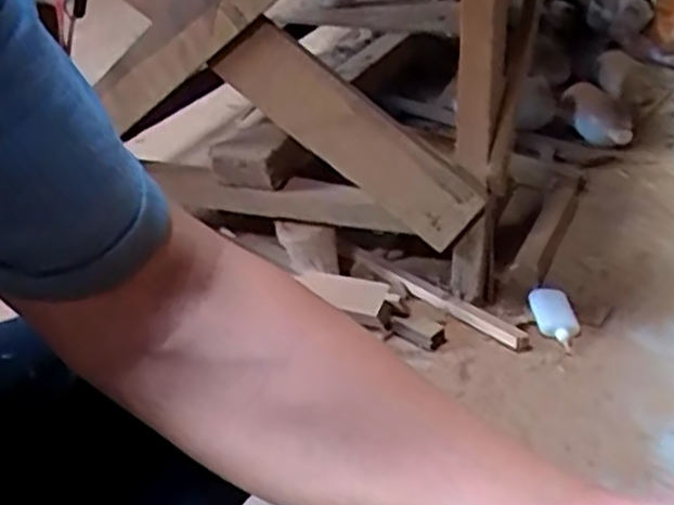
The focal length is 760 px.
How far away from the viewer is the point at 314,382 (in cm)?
32.8

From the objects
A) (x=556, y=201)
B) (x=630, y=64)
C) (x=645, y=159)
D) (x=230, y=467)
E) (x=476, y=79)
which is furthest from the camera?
(x=630, y=64)

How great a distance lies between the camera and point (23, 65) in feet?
0.888

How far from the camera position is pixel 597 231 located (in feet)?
4.056

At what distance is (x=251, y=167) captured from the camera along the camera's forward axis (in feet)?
3.409

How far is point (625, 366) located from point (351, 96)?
1.488ft

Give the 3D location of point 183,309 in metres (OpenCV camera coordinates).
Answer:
(-0.068, 0.025, 0.337)

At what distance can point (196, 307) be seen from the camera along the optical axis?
1.116 feet

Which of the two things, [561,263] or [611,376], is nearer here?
[611,376]

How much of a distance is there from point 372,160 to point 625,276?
40.7cm

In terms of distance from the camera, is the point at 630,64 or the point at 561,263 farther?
the point at 630,64

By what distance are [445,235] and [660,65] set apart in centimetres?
126.5

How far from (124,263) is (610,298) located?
0.887 meters

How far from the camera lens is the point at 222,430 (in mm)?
335

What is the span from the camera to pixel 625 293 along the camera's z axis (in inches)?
41.29

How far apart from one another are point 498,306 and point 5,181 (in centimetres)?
82.2

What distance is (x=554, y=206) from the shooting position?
114.1cm

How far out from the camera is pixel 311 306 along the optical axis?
354mm

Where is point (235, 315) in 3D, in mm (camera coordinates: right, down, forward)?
(-45, 28, 341)

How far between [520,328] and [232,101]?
1.025 metres

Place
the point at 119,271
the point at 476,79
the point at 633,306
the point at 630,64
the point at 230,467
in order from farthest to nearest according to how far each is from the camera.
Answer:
the point at 630,64 > the point at 633,306 > the point at 476,79 > the point at 230,467 > the point at 119,271

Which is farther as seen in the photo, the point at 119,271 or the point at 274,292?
the point at 274,292

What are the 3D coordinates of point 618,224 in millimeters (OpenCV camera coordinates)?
(452, -44, 1229)
